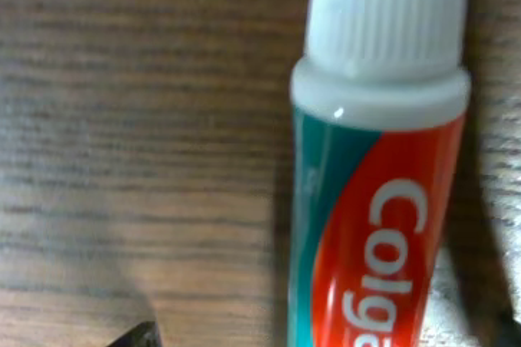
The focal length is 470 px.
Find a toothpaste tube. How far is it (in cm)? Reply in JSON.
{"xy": [381, 85], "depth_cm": 5.4}
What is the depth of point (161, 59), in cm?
7.1
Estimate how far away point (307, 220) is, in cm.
6.4
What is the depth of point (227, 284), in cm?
9.3
